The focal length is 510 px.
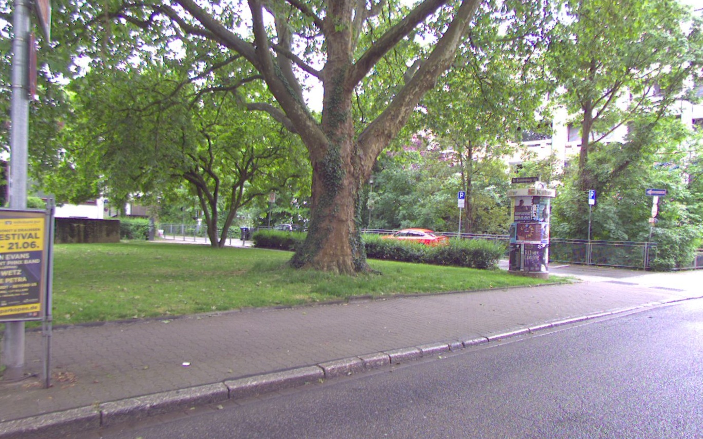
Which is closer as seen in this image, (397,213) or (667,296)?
(667,296)

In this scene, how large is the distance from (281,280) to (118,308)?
4.07 metres

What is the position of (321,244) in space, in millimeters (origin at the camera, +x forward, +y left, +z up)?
(12182, 734, -565)

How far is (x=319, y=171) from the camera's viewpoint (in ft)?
40.0

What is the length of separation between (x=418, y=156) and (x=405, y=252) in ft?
62.1

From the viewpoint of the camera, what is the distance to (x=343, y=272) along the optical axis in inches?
472

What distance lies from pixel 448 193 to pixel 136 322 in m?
33.4

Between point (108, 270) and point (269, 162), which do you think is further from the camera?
point (269, 162)

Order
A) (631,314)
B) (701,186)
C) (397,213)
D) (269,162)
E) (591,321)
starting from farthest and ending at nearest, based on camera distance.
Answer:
(397,213) > (701,186) > (269,162) > (631,314) > (591,321)

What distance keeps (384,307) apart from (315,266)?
2.99m

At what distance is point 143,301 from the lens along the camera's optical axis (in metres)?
7.89

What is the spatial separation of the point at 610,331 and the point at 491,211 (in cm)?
2802

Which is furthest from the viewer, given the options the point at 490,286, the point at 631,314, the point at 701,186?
the point at 701,186

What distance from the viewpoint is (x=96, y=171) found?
68.2 feet

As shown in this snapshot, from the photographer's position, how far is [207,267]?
1335 cm

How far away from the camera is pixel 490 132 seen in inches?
937

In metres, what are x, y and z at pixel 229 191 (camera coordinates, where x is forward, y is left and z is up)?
(30.85, 7.47, 1.63)

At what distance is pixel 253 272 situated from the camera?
11.9 meters

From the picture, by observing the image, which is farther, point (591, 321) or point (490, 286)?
point (490, 286)

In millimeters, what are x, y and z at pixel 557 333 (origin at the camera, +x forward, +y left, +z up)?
(8473, -3333, -1788)

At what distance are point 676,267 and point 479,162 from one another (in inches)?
512

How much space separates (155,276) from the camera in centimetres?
1127

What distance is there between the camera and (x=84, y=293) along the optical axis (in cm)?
818
